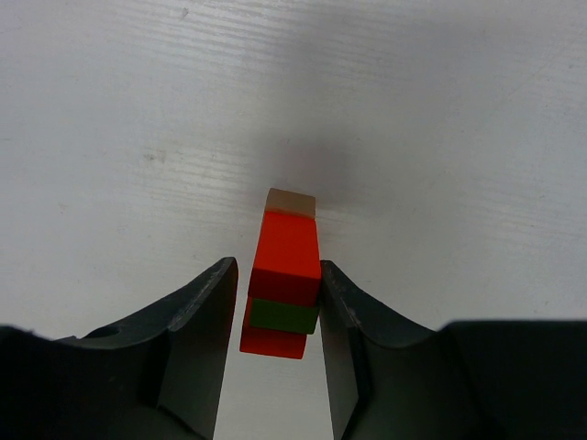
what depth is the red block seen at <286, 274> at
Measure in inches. 4.9 in or so.
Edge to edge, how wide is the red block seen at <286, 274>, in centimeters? It measures about 2.4 cm.
